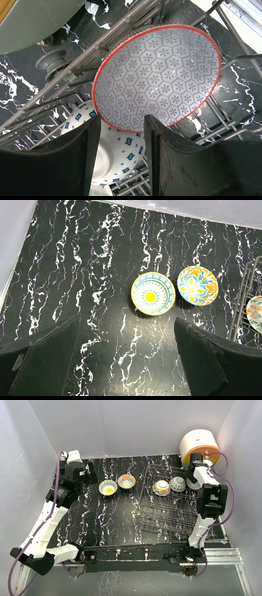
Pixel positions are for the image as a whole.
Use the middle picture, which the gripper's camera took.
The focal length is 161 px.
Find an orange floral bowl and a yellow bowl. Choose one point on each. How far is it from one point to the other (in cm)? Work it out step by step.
Orange floral bowl: pixel (197, 285), depth: about 50.0 cm
Yellow bowl: pixel (153, 293), depth: about 48.2 cm
Gap in the image plane: about 14.4 cm
Depth gap = 50.0 - 48.2 = 1.8 cm
Distance = sqrt(gap in the image plane^2 + depth gap^2) = sqrt(14.4^2 + 1.8^2) = 14.5 cm
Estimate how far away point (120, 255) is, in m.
0.518
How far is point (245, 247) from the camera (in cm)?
56.6
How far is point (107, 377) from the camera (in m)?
0.426
